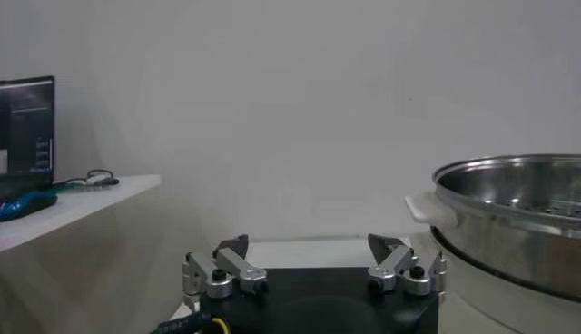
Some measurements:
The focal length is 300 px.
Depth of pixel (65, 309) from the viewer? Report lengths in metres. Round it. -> 0.92 metres
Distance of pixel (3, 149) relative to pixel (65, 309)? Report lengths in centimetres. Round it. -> 52 centimetres
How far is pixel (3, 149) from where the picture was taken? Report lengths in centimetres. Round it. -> 73 centimetres
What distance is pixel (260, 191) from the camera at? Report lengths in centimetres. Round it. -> 76 centimetres
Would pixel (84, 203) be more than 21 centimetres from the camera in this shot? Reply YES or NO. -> YES
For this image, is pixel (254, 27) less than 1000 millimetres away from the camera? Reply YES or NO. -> YES
